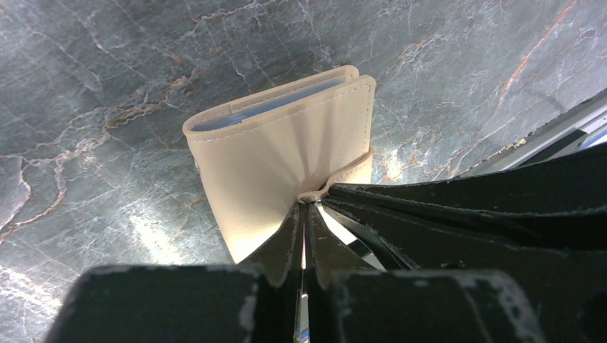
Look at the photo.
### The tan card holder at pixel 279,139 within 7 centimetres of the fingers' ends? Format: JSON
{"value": true}

